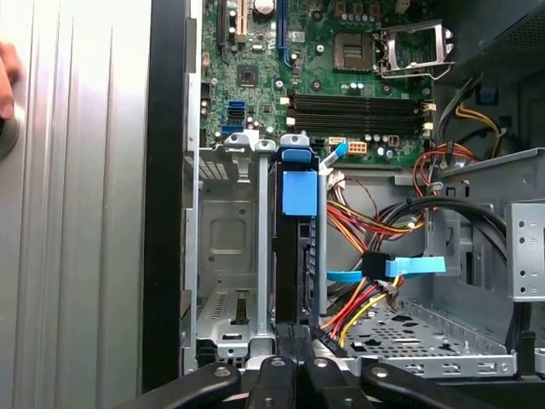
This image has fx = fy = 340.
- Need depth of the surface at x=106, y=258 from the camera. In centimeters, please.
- 34.5 centimeters from the camera.
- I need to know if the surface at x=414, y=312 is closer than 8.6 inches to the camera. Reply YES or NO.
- NO
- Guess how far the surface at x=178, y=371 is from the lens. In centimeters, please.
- It's about 17.7 centimeters away.
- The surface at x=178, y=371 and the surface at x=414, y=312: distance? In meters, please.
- My estimate is 0.241 meters.
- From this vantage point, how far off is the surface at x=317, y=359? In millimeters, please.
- The camera is 115 millimeters from the surface at x=317, y=359.
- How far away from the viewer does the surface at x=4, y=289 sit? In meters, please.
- Estimated at 0.333 meters.
